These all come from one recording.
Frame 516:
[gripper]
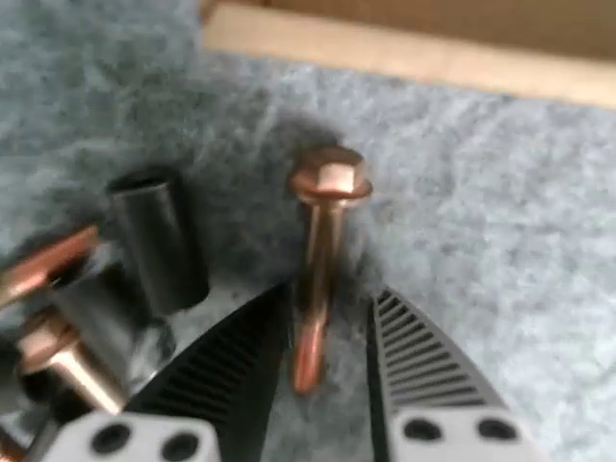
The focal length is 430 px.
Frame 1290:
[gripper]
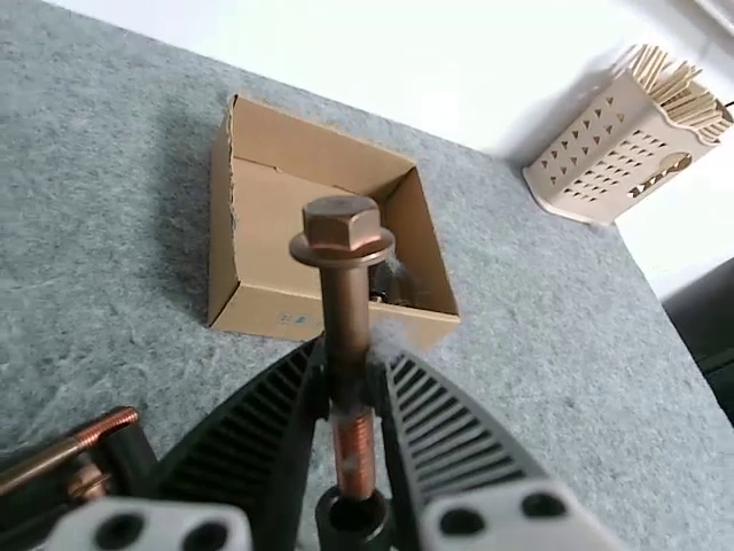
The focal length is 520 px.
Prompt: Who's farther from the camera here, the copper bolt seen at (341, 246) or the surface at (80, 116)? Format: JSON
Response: {"estimate": "surface at (80, 116)"}

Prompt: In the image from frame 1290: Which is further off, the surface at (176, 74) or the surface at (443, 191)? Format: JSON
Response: {"estimate": "surface at (443, 191)"}

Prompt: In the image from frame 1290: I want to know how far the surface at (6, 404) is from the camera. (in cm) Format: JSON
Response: {"estimate_cm": 22.5}

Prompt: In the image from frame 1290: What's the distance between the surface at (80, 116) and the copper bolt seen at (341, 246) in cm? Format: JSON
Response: {"estimate_cm": 31.0}

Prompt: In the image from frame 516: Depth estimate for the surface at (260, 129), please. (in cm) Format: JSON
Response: {"estimate_cm": 10.6}

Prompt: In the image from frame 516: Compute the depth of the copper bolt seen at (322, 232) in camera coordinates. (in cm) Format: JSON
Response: {"estimate_cm": 10.9}

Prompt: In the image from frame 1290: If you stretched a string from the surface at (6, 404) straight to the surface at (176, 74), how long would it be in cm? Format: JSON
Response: {"estimate_cm": 28.5}

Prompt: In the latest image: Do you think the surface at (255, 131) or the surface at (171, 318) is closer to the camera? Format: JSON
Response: {"estimate": "surface at (171, 318)"}

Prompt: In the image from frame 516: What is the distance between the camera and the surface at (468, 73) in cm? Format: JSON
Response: {"estimate_cm": 5.3}

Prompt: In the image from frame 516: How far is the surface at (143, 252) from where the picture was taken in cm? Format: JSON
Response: {"estimate_cm": 10.4}

